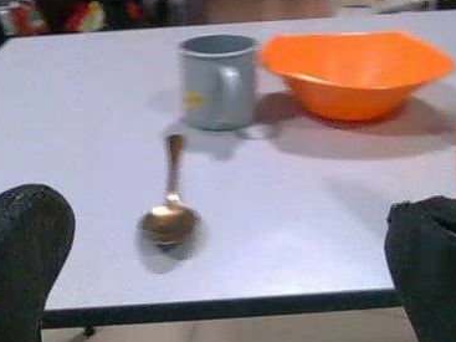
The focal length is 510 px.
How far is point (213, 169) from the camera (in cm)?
43.9
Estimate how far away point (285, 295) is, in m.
0.30
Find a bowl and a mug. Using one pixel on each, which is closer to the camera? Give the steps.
Bowl: pixel (360, 61), depth ≈ 56.9 cm
Mug: pixel (216, 64), depth ≈ 46.3 cm
Comparison: 46.3 < 56.9
Answer: mug
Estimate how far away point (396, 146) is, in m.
0.46
